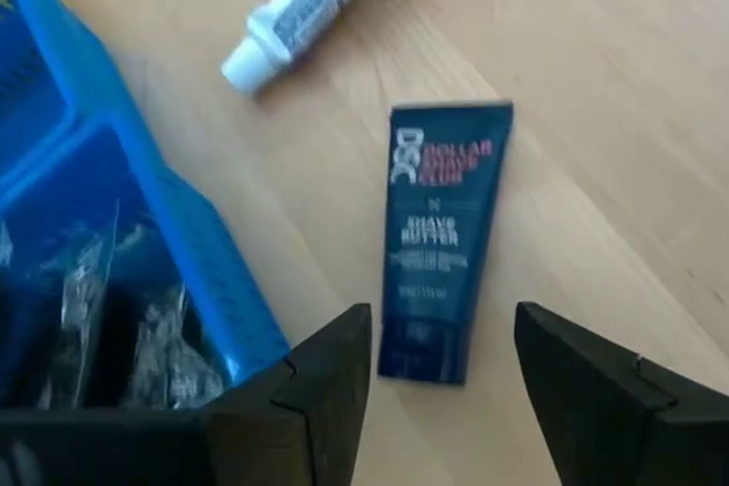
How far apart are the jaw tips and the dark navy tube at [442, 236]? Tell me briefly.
3.5 centimetres.

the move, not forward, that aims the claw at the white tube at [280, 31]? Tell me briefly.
The offset is 5.7 centimetres to the left and 7.4 centimetres up.

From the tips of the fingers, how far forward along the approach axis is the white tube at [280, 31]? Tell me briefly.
About 9.0 centimetres along the axis.

